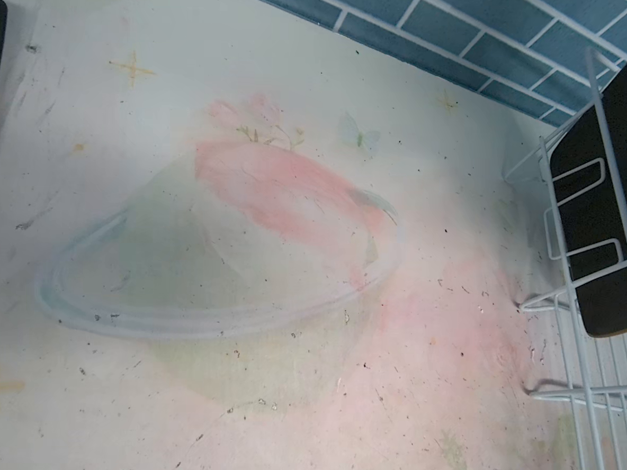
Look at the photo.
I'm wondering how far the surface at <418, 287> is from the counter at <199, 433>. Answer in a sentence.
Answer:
The distance is about 20.9 centimetres.
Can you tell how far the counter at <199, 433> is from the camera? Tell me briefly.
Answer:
Maybe 20.1 centimetres.
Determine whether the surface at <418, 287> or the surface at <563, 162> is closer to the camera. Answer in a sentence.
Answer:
It's the surface at <418, 287>.
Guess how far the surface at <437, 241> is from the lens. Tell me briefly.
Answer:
Close to 34.7 centimetres.
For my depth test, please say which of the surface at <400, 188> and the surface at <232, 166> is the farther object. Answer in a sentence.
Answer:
The surface at <400, 188>, it's more distant.
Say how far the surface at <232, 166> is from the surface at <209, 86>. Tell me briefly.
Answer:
6.9 centimetres or so.
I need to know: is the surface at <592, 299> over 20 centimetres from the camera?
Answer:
yes
